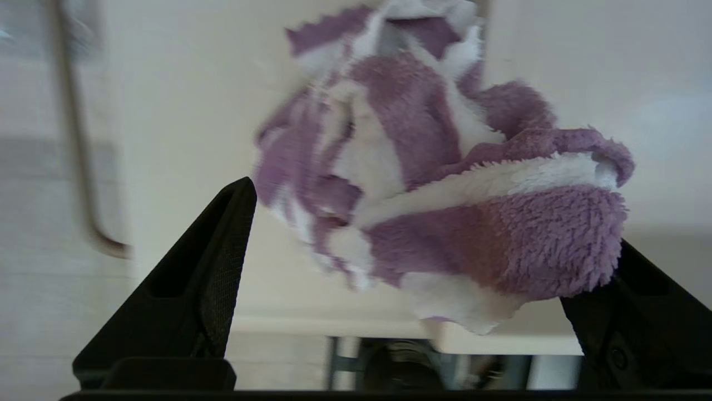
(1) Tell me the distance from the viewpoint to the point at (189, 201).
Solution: Around 25.5 centimetres.
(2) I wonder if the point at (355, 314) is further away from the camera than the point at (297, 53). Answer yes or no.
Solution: Yes
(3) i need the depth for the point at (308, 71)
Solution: Depth: 23.1 centimetres.
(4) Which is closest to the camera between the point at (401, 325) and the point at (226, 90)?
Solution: That would be the point at (226, 90).
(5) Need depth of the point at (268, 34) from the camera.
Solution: 22.5 centimetres, roughly.
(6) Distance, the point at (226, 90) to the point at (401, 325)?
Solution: Roughly 21.4 centimetres in a straight line.
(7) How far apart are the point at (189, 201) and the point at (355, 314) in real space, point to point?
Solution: Best guess: 14.8 centimetres.
